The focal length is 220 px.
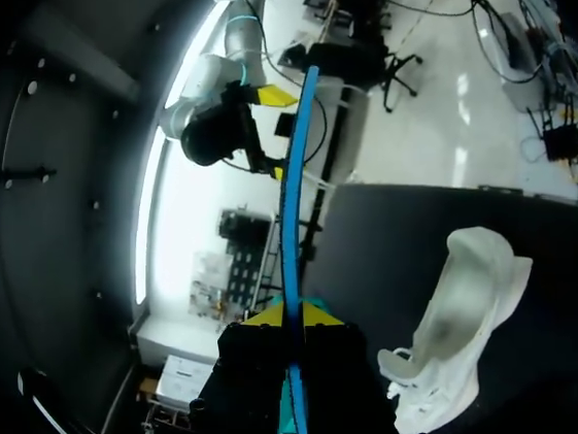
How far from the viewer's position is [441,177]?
1.12 meters

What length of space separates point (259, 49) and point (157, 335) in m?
3.87

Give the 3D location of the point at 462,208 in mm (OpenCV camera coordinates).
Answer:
(257, -13, 249)

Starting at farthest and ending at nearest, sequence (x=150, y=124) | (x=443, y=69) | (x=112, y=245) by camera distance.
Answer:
(x=112, y=245), (x=150, y=124), (x=443, y=69)

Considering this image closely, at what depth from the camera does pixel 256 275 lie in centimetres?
279.5

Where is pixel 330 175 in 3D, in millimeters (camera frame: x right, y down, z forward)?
(621, -624, 3214)

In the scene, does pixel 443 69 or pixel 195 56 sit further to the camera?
pixel 195 56

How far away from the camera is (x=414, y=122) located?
143.4 centimetres

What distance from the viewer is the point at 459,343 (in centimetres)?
12.6

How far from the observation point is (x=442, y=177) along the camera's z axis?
3.653 ft

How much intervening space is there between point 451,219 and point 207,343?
379.2 cm

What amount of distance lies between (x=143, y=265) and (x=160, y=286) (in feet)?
1.96

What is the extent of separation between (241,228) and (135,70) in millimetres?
2813

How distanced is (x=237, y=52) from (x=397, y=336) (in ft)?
2.25

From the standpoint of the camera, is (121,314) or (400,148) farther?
(121,314)

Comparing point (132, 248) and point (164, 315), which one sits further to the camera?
point (164, 315)

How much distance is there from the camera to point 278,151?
2901 mm

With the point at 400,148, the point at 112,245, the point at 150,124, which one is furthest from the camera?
the point at 112,245

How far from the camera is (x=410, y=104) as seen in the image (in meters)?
1.49

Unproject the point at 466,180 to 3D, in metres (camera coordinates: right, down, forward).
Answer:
(0.991, -0.208, 0.911)

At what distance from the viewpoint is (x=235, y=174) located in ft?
9.58

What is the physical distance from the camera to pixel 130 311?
2.79 meters

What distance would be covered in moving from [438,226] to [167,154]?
3323 millimetres
